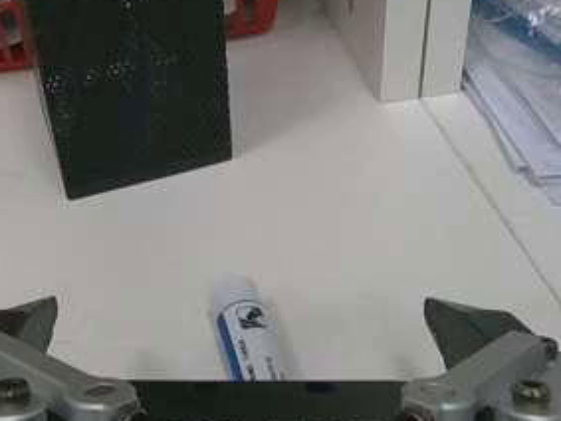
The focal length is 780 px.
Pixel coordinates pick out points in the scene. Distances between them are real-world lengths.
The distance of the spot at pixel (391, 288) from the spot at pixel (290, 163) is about 7.8cm.
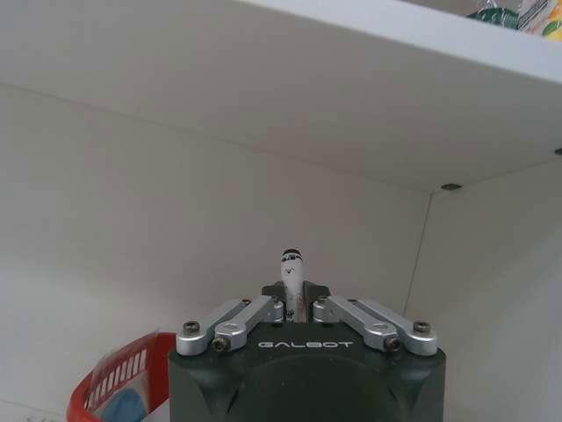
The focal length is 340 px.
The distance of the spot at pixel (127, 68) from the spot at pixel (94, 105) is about 15.3cm.
